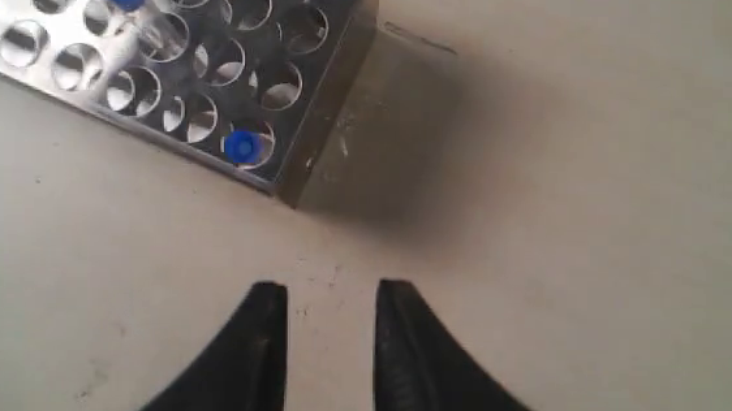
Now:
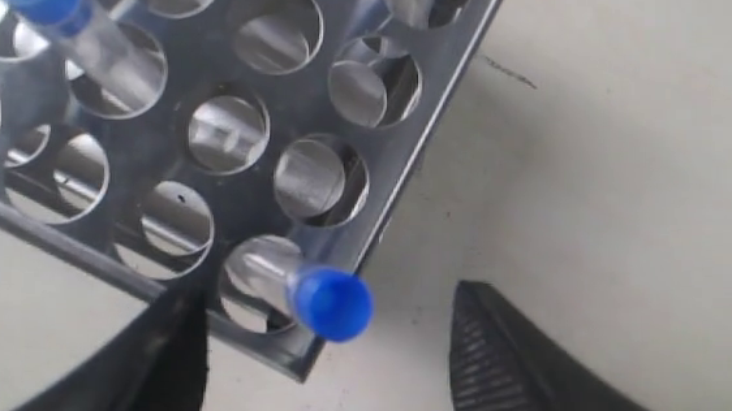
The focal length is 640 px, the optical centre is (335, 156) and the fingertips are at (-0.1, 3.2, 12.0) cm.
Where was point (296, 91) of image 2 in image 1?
[258, 38]
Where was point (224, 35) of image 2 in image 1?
[217, 13]
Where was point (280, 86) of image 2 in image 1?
[249, 37]
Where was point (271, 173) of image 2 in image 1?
[246, 82]
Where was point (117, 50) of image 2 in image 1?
[163, 24]
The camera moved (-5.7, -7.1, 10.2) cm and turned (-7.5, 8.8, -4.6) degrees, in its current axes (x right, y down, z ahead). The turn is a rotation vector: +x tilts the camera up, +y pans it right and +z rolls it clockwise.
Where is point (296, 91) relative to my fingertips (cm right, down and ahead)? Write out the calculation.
In image 1: (258, 38)
Lens distortion: small
With the camera's turn undone = (258, 38) rotated by (7.5, -8.8, 4.6) degrees = (165, -67)
Parallax in y = -67 − 91 = -158 px
Pixels from centre = -67 − 156 = -223 px
Depth = (focal length × move down − pixels from centre × move ahead) / parallax = (640 × (-7.1) − (-223) × 10.2) / (-158) = (-4544 − (-2274.6)) / (-158) = -2269.4 / (-158) = 14.4 cm
Right of the camera = (x − centre x) × depth / focal length = (296 − 335) × 14.4 / 640 = -0.9 cm
Down from the camera = (y − centre y) × depth / focal length = (91 − 156) × 14.4 / 640 = -1.5 cm
Offset = (right, down, depth) − fingertips = (-0.9, -1.5, 14.4) − (-0.1, 3.2, 12.0) = (-0.8, -4.7, 2.4) cm
Between the fingers? no
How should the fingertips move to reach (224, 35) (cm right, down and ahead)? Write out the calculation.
In image 1: (217, 13)
Lens distortion: small
With the camera's turn undone = (217, 13) rotated by (7.5, -8.8, 4.6) degrees = (121, -100)
Parallax in y = -100 − 35 = -135 px
Pixels from centre = -100 − 156 = -256 px
Depth = (focal length × move down − pixels from centre × move ahead) / parallax = (640 × (-7.1) − (-256) × 10.2) / (-135) = (-4544 − (-2611.2)) / (-135) = -1932.8 / (-135) = 14.3 cm
Right of the camera = (x − centre x) × depth / focal length = (224 − 335) × 14.3 / 640 = -2.5 cm
Down from the camera = (y − centre y) × depth / focal length = (35 − 156) × 14.3 / 640 = -2.7 cm
Offset = (right, down, depth) − fingertips = (-2.5, -2.7, 14.3) − (-0.1, 3.2, 12.0) = (-2.4, -5.9, 2.3) cm
Between the fingers? no
